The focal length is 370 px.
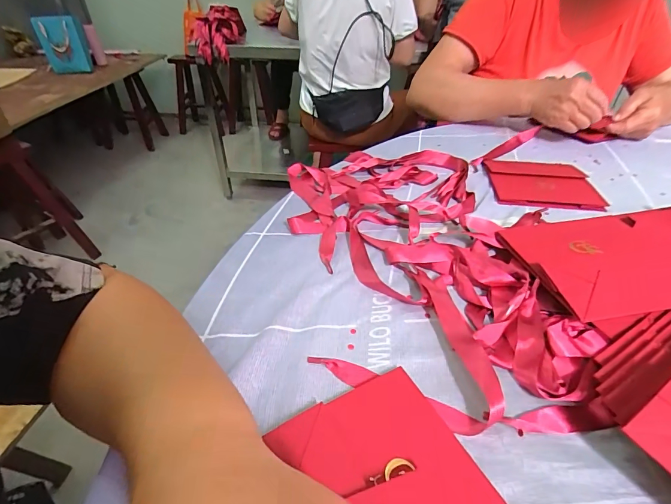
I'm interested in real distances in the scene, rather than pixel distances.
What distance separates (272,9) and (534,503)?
8.422ft

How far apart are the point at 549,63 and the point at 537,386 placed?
741mm

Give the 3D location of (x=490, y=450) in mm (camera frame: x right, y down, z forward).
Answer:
(106, 136, 251)

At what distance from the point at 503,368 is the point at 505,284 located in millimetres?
88

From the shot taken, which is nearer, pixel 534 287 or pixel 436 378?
pixel 436 378

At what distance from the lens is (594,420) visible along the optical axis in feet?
0.873

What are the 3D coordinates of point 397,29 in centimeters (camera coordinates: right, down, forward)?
(20.5, -73.4, 121.4)

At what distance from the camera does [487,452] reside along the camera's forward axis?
250 mm

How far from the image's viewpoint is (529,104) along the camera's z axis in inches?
26.87

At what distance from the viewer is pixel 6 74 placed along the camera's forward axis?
4.643 feet

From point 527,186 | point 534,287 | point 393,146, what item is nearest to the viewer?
point 534,287

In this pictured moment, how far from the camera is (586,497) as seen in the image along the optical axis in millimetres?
232

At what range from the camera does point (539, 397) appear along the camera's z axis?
0.283 m

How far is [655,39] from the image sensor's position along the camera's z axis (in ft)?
2.468

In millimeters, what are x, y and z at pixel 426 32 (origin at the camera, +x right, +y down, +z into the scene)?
(370, -888, 1484)

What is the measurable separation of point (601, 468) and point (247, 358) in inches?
10.45

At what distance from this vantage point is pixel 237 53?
5.662 feet

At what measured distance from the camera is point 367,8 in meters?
1.243

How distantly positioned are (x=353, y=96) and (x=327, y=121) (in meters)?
0.140

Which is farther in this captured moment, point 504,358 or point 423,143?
point 423,143

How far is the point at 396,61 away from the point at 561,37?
2.365 ft

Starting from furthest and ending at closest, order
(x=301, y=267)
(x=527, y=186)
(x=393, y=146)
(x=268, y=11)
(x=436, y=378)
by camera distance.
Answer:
1. (x=268, y=11)
2. (x=393, y=146)
3. (x=527, y=186)
4. (x=301, y=267)
5. (x=436, y=378)

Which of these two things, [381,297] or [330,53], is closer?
[381,297]
